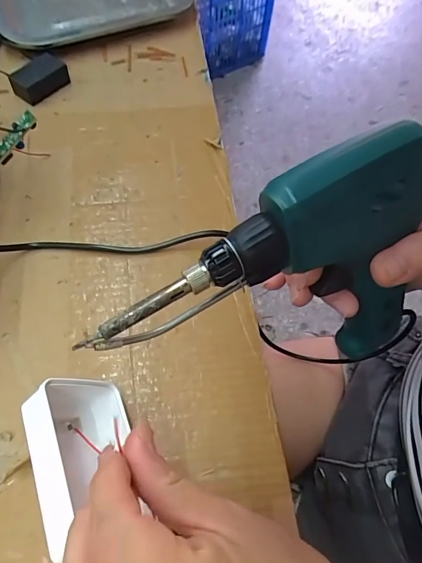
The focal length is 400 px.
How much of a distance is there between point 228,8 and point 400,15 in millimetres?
1078

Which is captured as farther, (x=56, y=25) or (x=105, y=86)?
(x=56, y=25)

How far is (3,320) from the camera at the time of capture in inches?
10.78

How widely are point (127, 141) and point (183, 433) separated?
266 millimetres

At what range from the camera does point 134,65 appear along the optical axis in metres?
0.44

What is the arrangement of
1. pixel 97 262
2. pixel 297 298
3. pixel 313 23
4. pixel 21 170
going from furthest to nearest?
pixel 313 23 → pixel 21 170 → pixel 97 262 → pixel 297 298

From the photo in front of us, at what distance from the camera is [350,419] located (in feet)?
1.19

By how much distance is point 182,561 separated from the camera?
11.0 centimetres

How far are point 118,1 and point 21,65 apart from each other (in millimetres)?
158

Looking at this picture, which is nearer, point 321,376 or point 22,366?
point 22,366

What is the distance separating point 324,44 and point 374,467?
223.1 centimetres

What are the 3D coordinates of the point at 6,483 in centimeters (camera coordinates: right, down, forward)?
(-12.1, 12.0, 21.3)

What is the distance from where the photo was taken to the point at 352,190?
18.2 cm

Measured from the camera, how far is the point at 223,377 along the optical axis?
0.26 metres

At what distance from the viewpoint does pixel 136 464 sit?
149 mm

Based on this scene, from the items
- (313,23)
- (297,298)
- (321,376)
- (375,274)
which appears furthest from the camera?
(313,23)

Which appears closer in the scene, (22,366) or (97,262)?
(22,366)

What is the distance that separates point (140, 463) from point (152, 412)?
3.72 inches

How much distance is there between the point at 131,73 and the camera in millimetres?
432

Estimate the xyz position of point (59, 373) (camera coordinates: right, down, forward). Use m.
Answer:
(-0.101, 0.062, 0.251)

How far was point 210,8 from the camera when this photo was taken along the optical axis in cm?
172.7

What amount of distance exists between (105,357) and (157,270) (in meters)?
0.08

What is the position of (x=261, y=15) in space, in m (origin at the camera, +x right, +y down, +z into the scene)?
(0.197, -1.066, 1.840)
